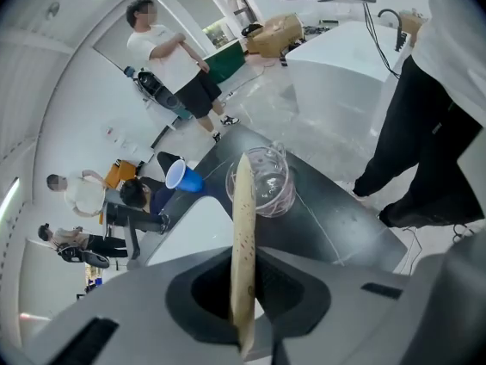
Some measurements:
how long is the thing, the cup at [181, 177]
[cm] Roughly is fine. 9 centimetres
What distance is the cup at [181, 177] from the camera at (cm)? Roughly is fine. 27 centimetres
